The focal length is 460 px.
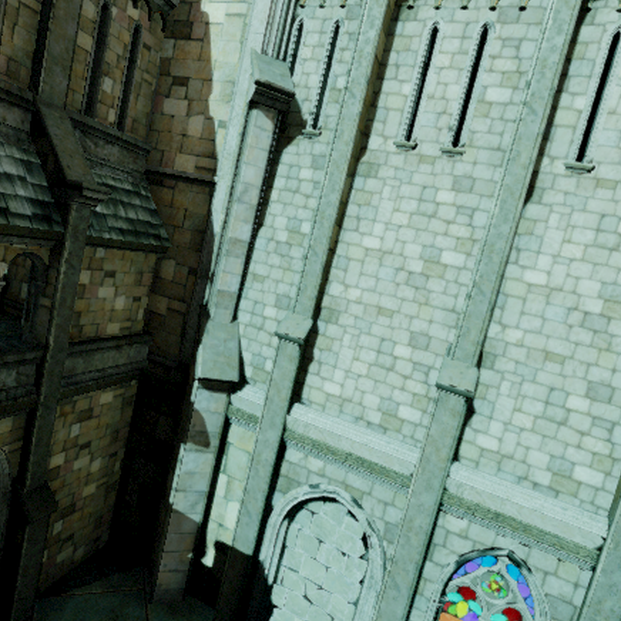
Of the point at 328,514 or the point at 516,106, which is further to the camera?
the point at 328,514

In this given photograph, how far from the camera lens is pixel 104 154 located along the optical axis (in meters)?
10.2

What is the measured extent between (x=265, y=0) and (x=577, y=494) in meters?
11.8

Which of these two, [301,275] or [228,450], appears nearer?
[301,275]

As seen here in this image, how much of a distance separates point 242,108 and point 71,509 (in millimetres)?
10111

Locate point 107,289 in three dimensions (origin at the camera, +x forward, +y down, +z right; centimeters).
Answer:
(988, -47, -454)

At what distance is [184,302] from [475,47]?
8.51m

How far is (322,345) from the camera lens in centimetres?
1013

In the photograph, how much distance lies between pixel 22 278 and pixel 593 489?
601 inches

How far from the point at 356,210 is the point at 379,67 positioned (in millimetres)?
3046

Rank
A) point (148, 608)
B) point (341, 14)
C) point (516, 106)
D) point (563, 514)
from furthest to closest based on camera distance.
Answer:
point (148, 608) → point (341, 14) → point (516, 106) → point (563, 514)

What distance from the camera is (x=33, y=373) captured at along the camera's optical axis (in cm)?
860

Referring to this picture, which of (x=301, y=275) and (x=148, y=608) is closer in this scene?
(x=301, y=275)

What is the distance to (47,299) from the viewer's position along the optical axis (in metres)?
8.45

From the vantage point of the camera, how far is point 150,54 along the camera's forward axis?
10753 mm

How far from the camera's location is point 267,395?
395 inches

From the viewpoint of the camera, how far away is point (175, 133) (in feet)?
37.2

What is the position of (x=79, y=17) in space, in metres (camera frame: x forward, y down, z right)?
(8.54, -5.72, -4.53)

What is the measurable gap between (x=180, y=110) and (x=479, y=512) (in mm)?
11202

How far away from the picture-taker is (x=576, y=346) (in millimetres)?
8601

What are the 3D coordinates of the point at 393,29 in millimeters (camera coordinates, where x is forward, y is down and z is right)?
(9613, -5940, 1730)

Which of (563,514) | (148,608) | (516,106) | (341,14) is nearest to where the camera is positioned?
(563,514)

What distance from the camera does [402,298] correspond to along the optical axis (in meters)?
9.61
